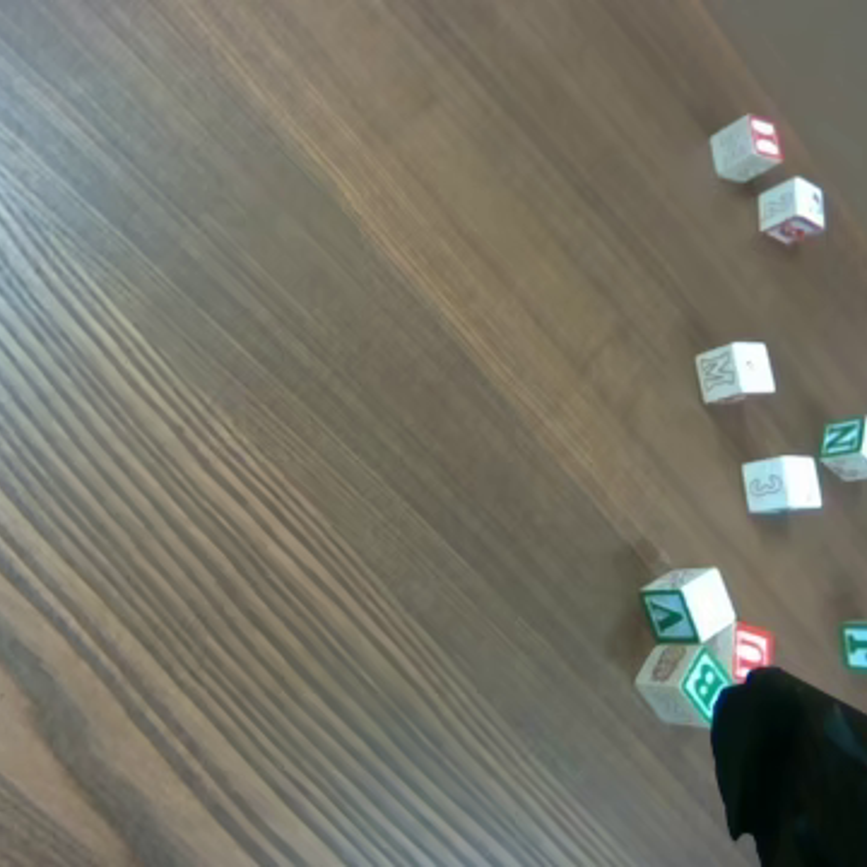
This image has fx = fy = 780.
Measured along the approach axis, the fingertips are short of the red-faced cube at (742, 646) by 24.0 cm.
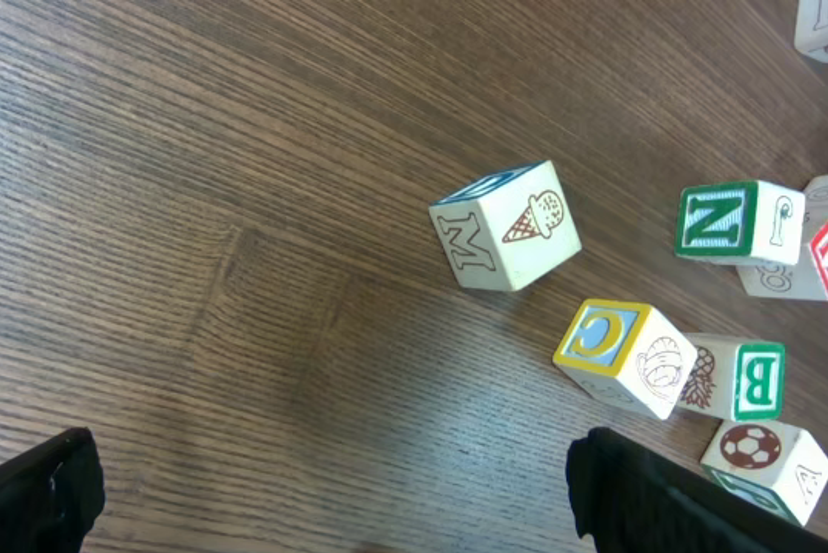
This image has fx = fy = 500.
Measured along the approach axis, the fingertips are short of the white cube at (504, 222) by 6.6 cm.
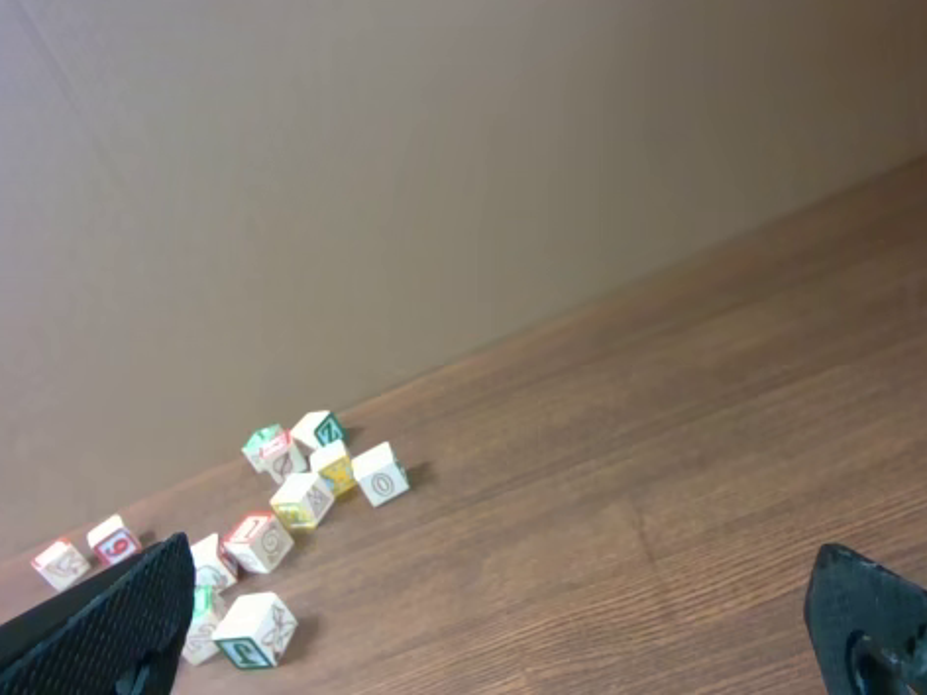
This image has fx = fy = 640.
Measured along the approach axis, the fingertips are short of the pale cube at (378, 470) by 30.8 cm.
